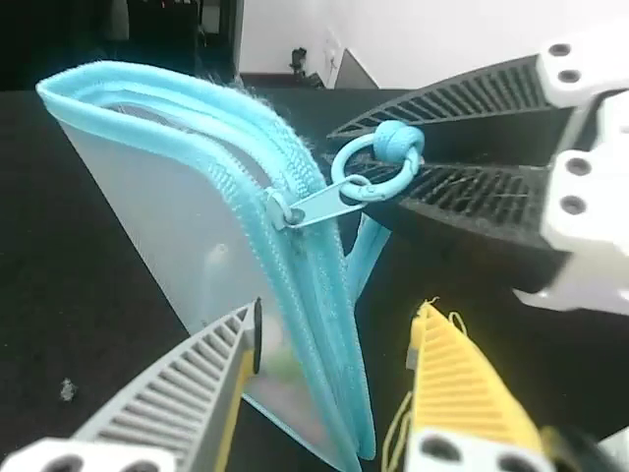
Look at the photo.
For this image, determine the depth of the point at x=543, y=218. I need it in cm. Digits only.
11.1
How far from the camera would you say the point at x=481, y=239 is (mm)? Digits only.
116
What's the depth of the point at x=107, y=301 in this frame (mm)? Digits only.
346
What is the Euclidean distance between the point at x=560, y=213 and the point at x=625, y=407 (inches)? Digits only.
13.0
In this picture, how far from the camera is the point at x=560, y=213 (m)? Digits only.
0.106
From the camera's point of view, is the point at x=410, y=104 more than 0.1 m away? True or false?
true
